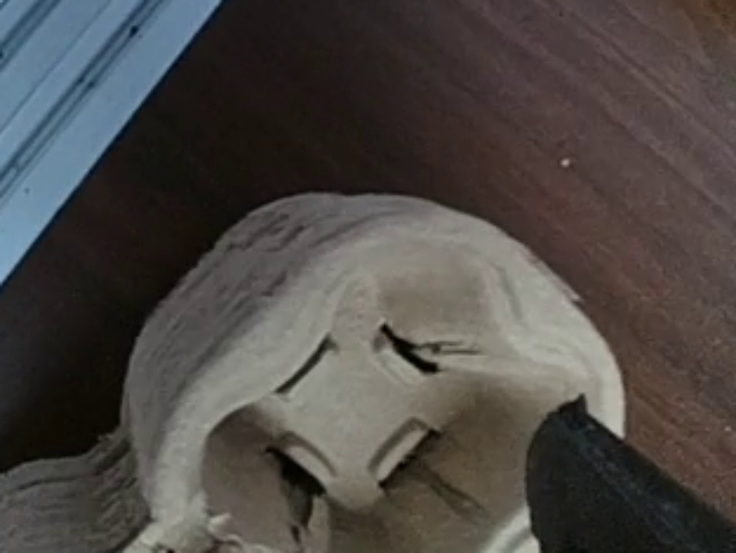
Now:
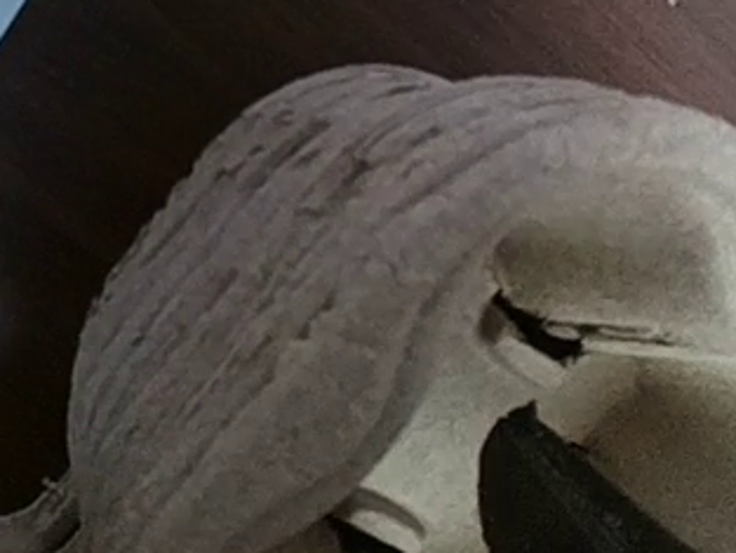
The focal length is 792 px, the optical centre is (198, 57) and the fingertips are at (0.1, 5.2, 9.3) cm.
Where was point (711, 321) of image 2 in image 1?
[489, 331]
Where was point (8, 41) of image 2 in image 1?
[96, 170]
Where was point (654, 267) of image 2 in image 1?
[456, 299]
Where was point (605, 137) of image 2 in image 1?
[418, 222]
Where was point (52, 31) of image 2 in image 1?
[127, 166]
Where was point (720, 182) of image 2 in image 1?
[485, 252]
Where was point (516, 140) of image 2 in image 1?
[370, 220]
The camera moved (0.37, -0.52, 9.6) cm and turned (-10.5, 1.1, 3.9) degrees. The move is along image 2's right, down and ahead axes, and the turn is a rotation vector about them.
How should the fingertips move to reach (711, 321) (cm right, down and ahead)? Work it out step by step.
Match in image 1: (489, 331)
Lens distortion: too large to triangulate
Depth ~ 8.1 cm
Right of the camera ~ 6.4 cm
Down from the camera ~ 3.3 cm
From the fingertips = (right, down, depth) - fingertips = (6.4, 3.3, 8.1) - (0.1, 5.2, 9.3) = (6.3, -1.9, -1.2) cm
Would closing now pinch that exact spot? no
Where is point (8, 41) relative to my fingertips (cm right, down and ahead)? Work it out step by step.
Match in image 1: (96, 170)
Lens distortion: small
With the camera's turn undone = (96, 170) rotated by (10.5, -1.1, -3.9) degrees = (85, 31)
Disparity in x = 85 - 8 = 77 px
Pixels from centre = 85 - 198 = -113 px
Depth = (focal length * move right - pixels from centre * move ahead) / disparity = (792 * 0.37 - (-113) * 9.6) / 77 = (293.04 - (-1084.8)) / 77 = 1377.84 / 77 = 17.9 cm
Right of the camera = (x - centre x) * depth / focal length = (8 - 198) * 17.9 / 792 = -4.3 cm
Down from the camera = (y - centre y) * depth / focal length = (41 - 57) * 17.9 / 792 = -0.4 cm
From the fingertips = (right, down, depth) - fingertips = (-4.3, -0.4, 17.9) - (0.1, 5.2, 9.3) = (-4.4, -5.6, 8.6) cm
Would closing now pinch that exact spot? no
